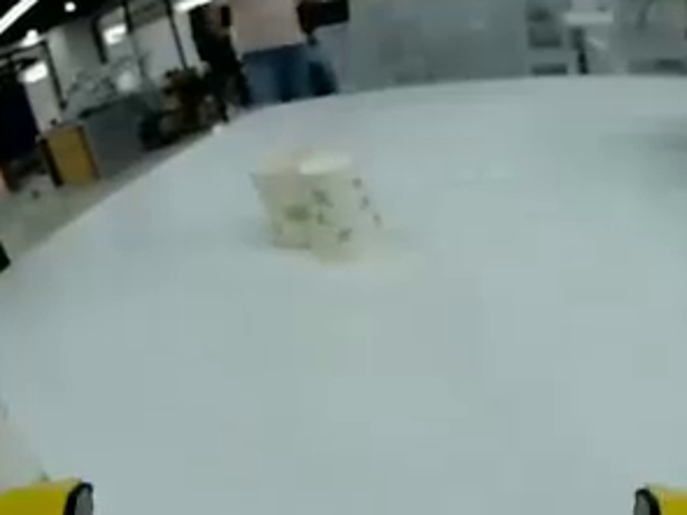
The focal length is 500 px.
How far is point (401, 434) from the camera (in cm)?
24.7
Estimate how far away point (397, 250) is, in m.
0.422
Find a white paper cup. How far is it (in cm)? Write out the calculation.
Pixel: (345, 222)
Edges: (310, 208), (370, 200)
Apparent size = √((370 - 310)² + (208 - 200)²) = 61 px
Actual size ≈ 5.1 cm
Depth = focal length × actual size / apparent size = 500 × 5.1 / 61 = 41.8 cm
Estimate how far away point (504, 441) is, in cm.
22.7
